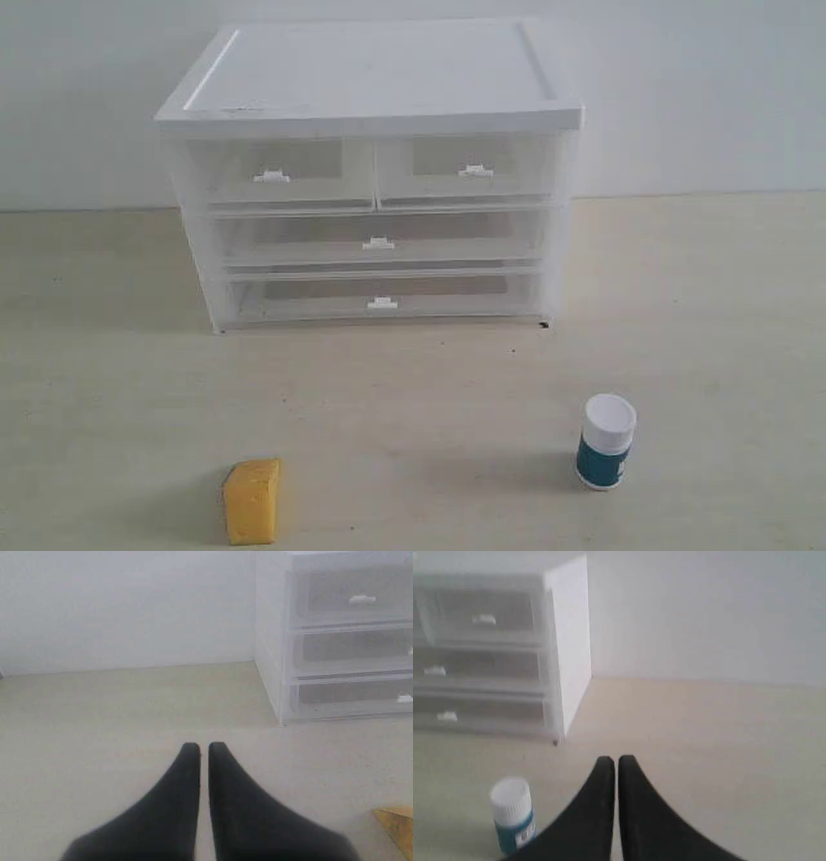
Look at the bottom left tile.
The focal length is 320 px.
I need to move sideways to line up with the sponge near (396, 826), and the move is 0.183 metres right.
In the gripper's forward direction, the gap from the tips to the sponge near (396, 826) measures 0.142 metres.
